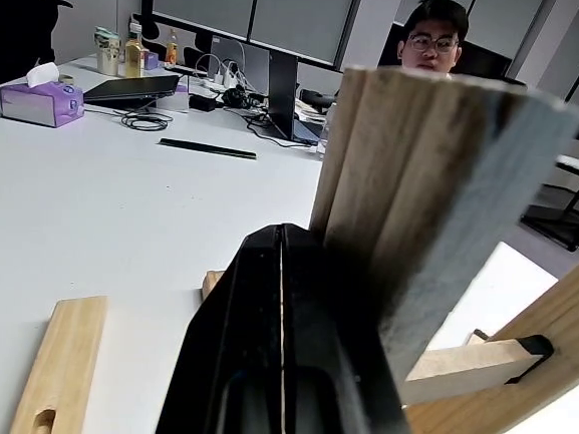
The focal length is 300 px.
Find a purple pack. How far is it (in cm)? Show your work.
Position in the image: (54, 103)
Edge pixels: (42, 84), (42, 124)
Size in the image = 124 - 84 = 40 px
Physical size ≈ 7.5 cm
Depth = focal length · physical size / size in the image = 300 · 7.5 / 40 = 56.2 cm
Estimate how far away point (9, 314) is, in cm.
24.0
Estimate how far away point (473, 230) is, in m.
0.06
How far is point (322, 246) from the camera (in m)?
0.08
